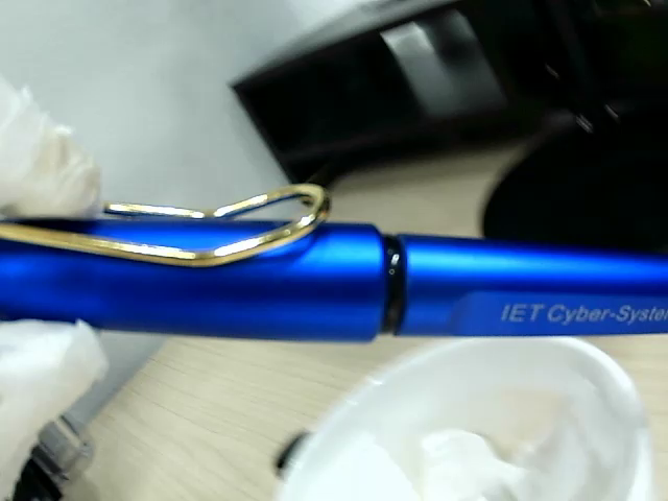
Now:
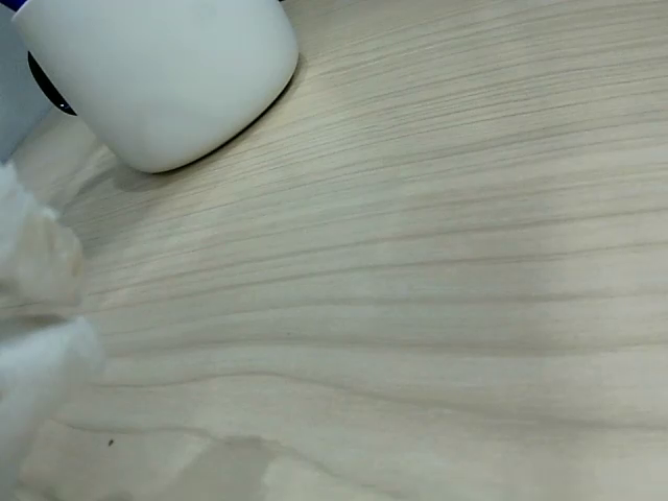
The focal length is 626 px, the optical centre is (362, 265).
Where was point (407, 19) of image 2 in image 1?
out of view
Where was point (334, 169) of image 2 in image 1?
out of view
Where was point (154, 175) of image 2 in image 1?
out of view
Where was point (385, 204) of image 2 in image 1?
out of view
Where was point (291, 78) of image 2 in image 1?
out of view
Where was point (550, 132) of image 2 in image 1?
out of view
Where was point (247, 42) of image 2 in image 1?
out of view
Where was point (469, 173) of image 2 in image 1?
out of view
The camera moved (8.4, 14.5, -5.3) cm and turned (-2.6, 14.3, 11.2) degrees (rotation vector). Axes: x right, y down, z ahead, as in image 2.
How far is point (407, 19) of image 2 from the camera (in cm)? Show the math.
In image 1: out of view, so can't triangulate
Depth by eye ~ 20.1 cm
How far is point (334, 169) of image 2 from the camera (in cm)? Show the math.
In image 1: out of view, so can't triangulate
Depth by eye ~ 15.2 cm
